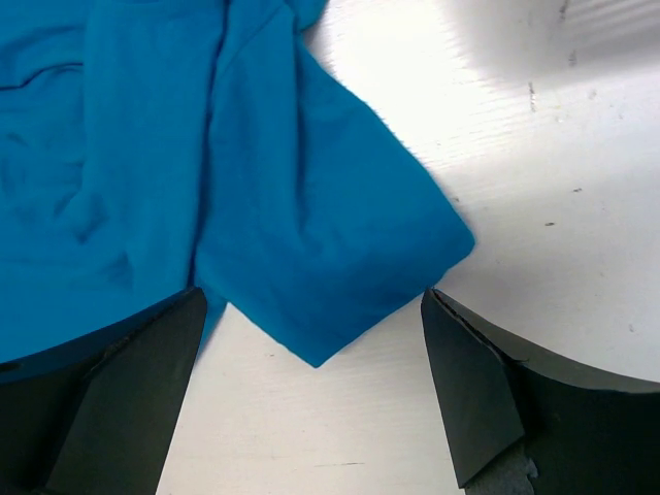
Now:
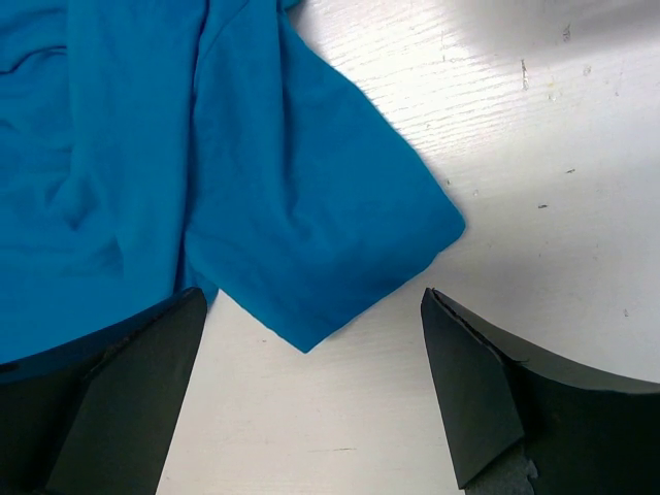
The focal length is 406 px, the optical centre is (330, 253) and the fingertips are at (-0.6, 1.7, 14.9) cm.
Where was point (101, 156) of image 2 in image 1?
[113, 170]
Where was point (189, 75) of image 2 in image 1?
[205, 94]
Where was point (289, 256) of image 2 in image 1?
[299, 270]
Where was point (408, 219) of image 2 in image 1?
[418, 235]
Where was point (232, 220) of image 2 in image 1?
[243, 235]
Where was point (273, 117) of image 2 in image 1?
[288, 134]
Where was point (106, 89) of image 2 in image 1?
[122, 105]
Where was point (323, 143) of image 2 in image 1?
[335, 160]
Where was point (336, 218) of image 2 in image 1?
[347, 233]
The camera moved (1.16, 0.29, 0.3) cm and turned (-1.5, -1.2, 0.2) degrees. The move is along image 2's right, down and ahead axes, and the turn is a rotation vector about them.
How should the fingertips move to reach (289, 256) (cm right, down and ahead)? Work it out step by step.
Match in image 1: (299, 270)
Lens distortion: small
Without the rotation = (299, 270) rotated by (1.5, 1.2, -0.2) degrees = (308, 259)
Shift in x = 308 − 289 = 19 px
Pixels from centre = 308 − 330 = -22 px
Depth = (focal length × move right − pixels from centre × move ahead) ÷ shift = (406 × 1.16 − (-22) × 0.3) ÷ 19 = (470.96 − (-6.6)) ÷ 19 = 477.56 ÷ 19 = 25.1 cm
Right of the camera = (x − centre x) × depth ÷ focal length = (289 − 330) × 25.1 ÷ 406 = -2.5 cm
Down from the camera = (y − centre y) × depth ÷ focal length = (256 − 253) × 25.1 ÷ 406 = 0.2 cm
From the fingertips = (right, down, depth) − fingertips = (-2.5, 0.2, 25.1) − (-0.6, 1.7, 14.9) = (-1.9, -1.5, 10.2) cm
Would the fingertips close on that exact spot? no
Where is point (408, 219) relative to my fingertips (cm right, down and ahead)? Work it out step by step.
Match in image 1: (418, 235)
Lens distortion: small
Without the rotation = (418, 235) rotated by (1.5, 1.2, -0.2) degrees = (427, 224)
Shift in x = 427 − 408 = 19 px
Pixels from centre = 427 − 330 = 97 px
Depth = (focal length × move right − pixels from centre × move ahead) ÷ shift = (406 × 1.16 − 97 × 0.3) ÷ 19 = (470.96 − 29.1) ÷ 19 = 441.86 ÷ 19 = 23.3 cm
Right of the camera = (x − centre x) × depth ÷ focal length = (408 − 330) × 23.3 ÷ 406 = 4.5 cm
Down from the camera = (y − centre y) × depth ÷ focal length = (219 − 253) × 23.3 ÷ 406 = -2.0 cm
From the fingertips = (right, down, depth) − fingertips = (4.5, -2.0, 23.3) − (-0.6, 1.7, 14.9) = (5.1, -3.7, 8.4) cm
Would the fingertips close on that exact spot? no
